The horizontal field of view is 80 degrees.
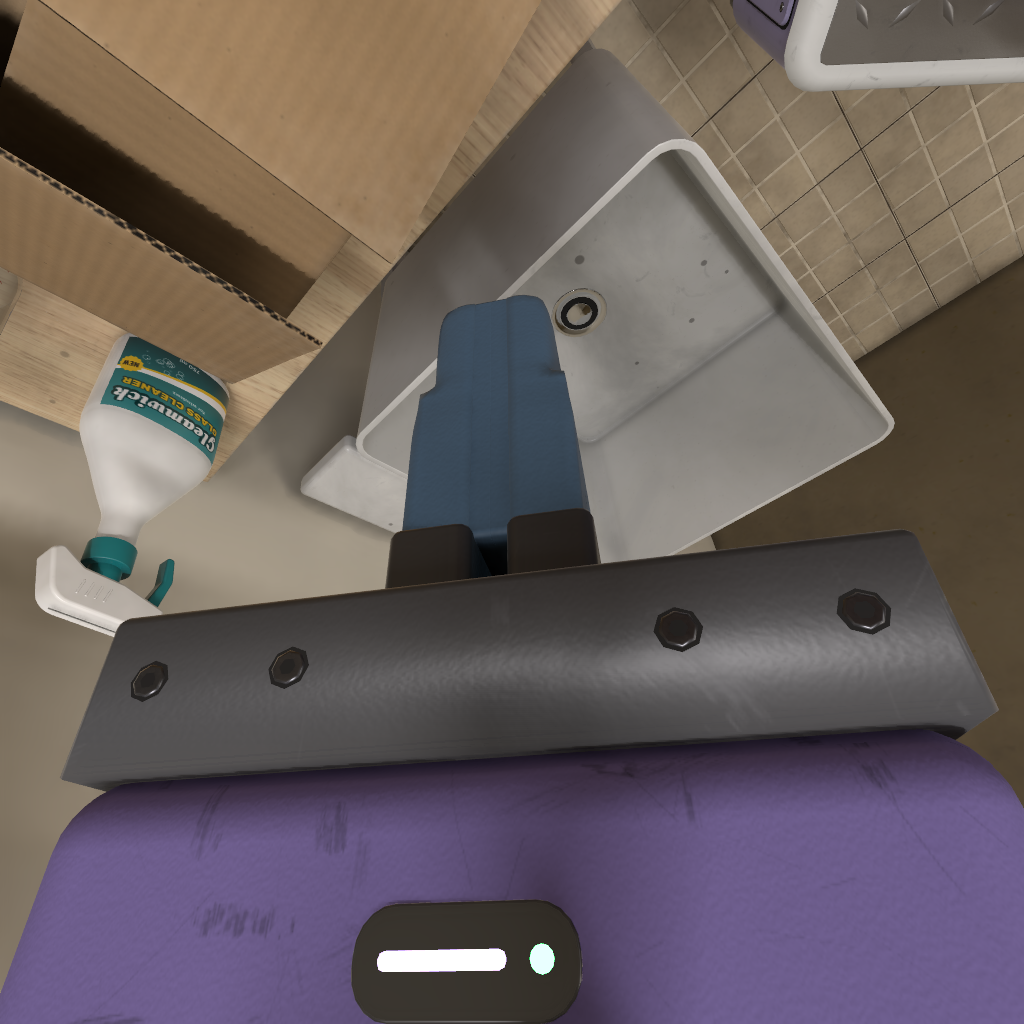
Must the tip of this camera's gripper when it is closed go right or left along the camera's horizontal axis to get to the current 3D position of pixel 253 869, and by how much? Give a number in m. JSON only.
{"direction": "left", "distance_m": 0.024}

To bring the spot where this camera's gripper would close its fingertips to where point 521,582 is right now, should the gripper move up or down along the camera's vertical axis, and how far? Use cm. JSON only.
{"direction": "down", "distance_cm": 3.7}

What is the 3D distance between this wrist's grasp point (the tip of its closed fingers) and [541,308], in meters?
0.021

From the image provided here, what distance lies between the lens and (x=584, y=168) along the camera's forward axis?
1.937 ft

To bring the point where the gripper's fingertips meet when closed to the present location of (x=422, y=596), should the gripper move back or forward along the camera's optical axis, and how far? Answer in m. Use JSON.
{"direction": "back", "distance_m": 0.057}

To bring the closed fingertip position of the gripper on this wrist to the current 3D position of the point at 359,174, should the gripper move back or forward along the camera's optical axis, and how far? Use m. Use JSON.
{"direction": "forward", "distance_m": 0.133}

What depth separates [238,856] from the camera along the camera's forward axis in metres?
0.058

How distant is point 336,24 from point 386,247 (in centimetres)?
8.1

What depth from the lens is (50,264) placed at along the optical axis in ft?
1.051

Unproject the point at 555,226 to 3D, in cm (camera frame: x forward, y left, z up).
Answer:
(58.2, -4.1, 27.2)

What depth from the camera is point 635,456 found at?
1.146 m

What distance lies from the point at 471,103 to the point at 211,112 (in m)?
0.109

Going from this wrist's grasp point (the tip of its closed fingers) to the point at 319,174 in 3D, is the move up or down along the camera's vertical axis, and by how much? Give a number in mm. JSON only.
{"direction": "up", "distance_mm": 111}

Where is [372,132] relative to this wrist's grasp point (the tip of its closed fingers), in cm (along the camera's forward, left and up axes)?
(12.9, 5.9, 13.1)

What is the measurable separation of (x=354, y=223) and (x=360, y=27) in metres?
0.071

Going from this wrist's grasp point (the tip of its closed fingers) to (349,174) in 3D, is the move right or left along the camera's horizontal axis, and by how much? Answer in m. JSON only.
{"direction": "left", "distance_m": 0.069}

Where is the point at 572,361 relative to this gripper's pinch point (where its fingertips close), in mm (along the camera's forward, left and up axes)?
(943, -106, 235)

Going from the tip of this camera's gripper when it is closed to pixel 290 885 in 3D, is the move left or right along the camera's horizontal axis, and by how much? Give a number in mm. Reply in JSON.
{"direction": "left", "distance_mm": 20}

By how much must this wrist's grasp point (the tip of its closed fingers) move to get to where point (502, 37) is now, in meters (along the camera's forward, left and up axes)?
(0.140, 0.004, 0.180)

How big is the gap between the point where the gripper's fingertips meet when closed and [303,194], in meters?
0.184
